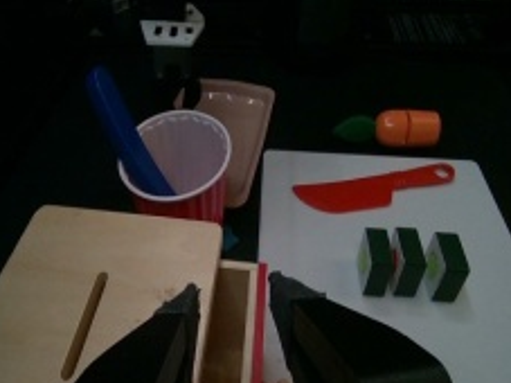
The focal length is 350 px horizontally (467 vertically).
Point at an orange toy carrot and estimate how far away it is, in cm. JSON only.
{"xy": [401, 125], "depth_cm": 43.2}
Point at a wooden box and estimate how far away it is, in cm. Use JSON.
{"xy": [106, 330], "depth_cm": 20.6}
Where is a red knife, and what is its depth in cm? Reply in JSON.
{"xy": [379, 190], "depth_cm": 40.8}
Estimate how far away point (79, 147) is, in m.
0.488
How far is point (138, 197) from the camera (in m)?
0.277
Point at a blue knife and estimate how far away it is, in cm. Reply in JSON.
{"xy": [120, 122], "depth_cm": 28.3}
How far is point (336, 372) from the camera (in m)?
0.084
